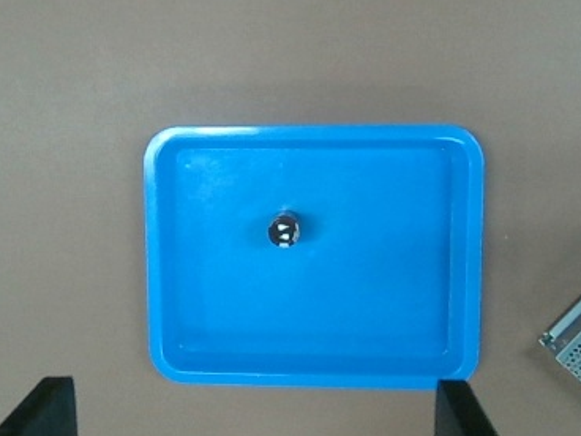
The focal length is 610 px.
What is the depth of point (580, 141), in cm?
61.4
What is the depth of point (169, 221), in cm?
63.5
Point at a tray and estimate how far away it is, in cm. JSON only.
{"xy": [382, 270], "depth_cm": 63.5}
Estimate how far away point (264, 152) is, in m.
0.631
